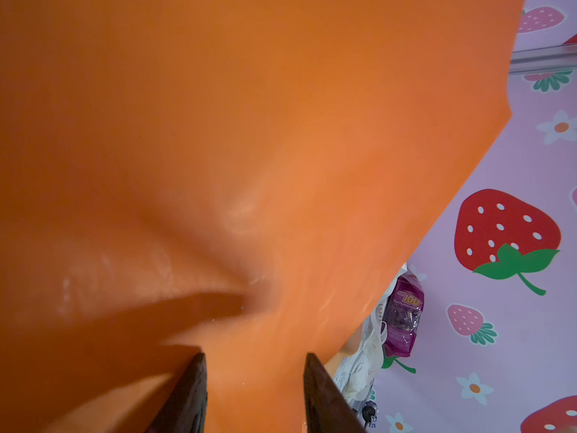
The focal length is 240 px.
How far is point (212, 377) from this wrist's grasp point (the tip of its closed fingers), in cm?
2.4

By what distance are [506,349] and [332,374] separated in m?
0.51

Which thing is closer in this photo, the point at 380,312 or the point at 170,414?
the point at 170,414

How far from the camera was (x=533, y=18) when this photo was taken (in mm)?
495

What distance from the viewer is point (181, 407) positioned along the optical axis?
0.06m

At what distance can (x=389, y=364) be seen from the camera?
27.16 inches

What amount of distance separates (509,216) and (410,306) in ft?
0.91

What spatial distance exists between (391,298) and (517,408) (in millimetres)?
324

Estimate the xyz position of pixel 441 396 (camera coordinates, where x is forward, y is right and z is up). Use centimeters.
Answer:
(63.2, 37.3, -41.6)

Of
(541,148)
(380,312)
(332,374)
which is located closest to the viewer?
(332,374)

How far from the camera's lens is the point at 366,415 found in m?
0.61

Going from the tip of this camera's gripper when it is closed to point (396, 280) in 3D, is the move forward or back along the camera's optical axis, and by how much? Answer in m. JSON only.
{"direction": "forward", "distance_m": 0.488}

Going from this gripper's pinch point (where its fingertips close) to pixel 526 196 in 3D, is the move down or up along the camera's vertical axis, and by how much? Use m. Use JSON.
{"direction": "up", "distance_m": 0.092}

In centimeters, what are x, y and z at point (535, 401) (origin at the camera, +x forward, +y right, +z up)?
(55.2, 50.2, -35.4)

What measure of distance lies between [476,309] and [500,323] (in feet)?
0.14

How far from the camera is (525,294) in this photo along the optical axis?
56.9 centimetres

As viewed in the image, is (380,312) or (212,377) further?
(380,312)

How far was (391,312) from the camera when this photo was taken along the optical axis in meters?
0.57

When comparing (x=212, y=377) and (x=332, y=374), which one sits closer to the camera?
(x=212, y=377)

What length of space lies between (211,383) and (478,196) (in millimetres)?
696

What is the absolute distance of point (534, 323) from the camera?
559 mm

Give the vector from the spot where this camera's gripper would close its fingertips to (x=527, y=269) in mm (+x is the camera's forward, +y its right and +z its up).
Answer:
(478, 505, -50)

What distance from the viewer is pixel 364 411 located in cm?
61.6

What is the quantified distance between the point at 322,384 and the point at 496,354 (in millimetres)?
717

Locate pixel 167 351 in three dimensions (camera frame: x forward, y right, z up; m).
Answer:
(0.084, -0.046, -0.048)

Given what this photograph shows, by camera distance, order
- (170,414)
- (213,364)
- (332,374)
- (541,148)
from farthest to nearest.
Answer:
(541,148)
(332,374)
(213,364)
(170,414)

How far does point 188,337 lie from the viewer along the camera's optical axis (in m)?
0.09
